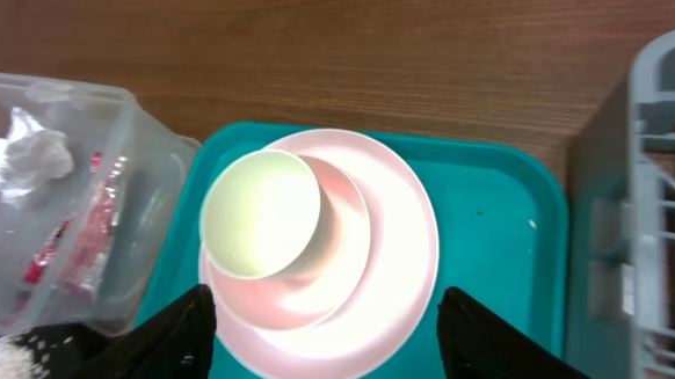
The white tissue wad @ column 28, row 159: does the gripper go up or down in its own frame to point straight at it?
down
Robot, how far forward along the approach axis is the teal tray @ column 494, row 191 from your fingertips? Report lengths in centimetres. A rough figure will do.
16 cm
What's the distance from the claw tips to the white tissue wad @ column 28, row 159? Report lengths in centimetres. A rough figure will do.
40 cm
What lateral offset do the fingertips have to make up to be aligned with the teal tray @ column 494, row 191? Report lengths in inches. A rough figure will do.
5 in right
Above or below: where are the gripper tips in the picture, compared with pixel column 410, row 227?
below
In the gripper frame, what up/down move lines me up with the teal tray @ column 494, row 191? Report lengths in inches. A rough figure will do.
2 in down
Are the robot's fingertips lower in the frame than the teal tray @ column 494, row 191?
yes
